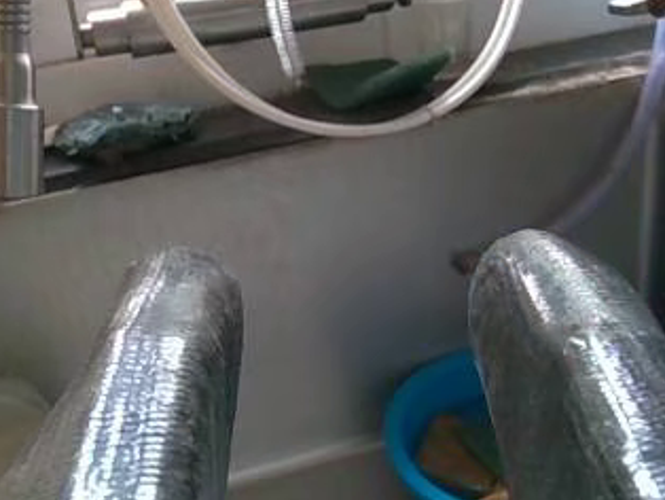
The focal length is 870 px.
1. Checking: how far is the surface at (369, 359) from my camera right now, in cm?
54.2
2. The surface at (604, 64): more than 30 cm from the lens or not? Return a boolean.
True
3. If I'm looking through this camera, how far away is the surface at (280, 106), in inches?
19.3
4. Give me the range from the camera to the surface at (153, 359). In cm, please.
7.0
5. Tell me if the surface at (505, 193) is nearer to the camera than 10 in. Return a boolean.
False
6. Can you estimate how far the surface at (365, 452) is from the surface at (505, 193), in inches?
7.5
